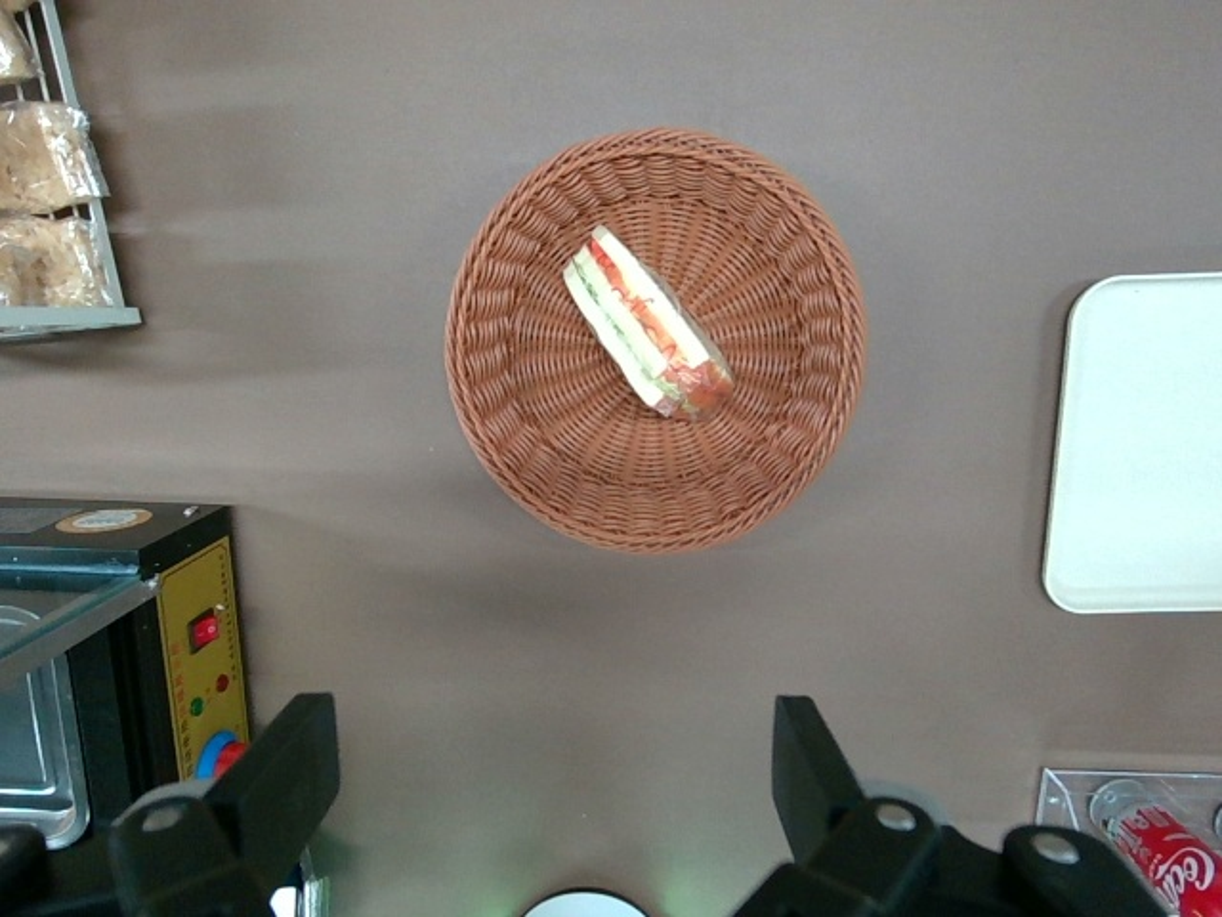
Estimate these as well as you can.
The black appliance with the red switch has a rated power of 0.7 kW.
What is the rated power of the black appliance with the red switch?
Its rated power is 0.7 kW.
How far off is the sandwich seen at 648,321 from the basket seen at 518,421? I need it in centimeters.
approx. 15.0 centimetres
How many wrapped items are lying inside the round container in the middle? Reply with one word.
One
Can you estimate how wide the basket seen at 518,421 actually is? I need it in centimeters.
approx. 29.5 centimetres
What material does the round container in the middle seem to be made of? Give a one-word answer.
Wicker
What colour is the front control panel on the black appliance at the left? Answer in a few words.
Golden yellow
